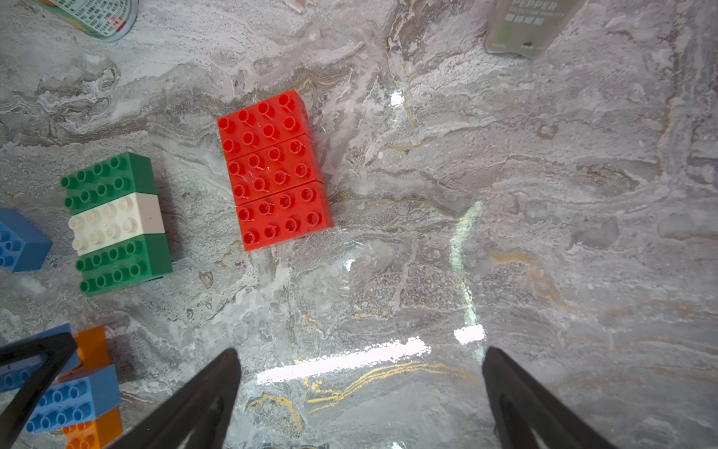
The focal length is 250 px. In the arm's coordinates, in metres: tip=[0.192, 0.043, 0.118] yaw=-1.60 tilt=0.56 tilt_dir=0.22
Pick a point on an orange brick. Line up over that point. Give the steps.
Orange brick: pixel (92, 347)
Spot straight below the gripper: (381, 297)
Gap right in the image ≈ -0.267 m
Gap up in the image ≈ -0.051 m
Image right, in the arm's axes = (cos(yaw), sin(yaw)) = (cos(-1.60), sin(-1.60)) = (-0.029, -1.000)
Image up, in the arm's axes = (-sin(yaw), cos(yaw)) = (1.000, -0.029)
Move = gap right × image right + gap up × image up = -0.267 × (-0.029, -1.000) + (-0.051) × (1.000, -0.029) = (-0.043, 0.268) m
New position = tip + move = (0.192, 0.043) + (-0.043, 0.268) = (0.149, 0.311) m
Length of the move = √((-0.043)² + 0.268²) = 0.271 m
Lined up before the move (within 0.02 m)? 0.271 ≥ 0.02, so no
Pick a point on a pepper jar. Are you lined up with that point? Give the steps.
Pepper jar: pixel (531, 23)
Spot straight below the gripper: (381, 297)
Gap right in the image ≈ 0.098 m
Gap up in the image ≈ 0.172 m
Image right, in the arm's axes = (cos(yaw), sin(yaw)) = (cos(-1.60), sin(-1.60)) = (-0.029, -1.000)
Image up, in the arm's axes = (-sin(yaw), cos(yaw)) = (1.000, -0.029)
Move = gap right × image right + gap up × image up = 0.098 × (-0.029, -1.000) + 0.172 × (1.000, -0.029) = (0.169, -0.103) m
New position = tip + move = (0.192, 0.043) + (0.169, -0.103) = (0.361, -0.060) m
Length of the move = √(0.169² + (-0.103)²) = 0.198 m
Lined up (within 0.02 m)? 0.198 ≥ 0.02, so no
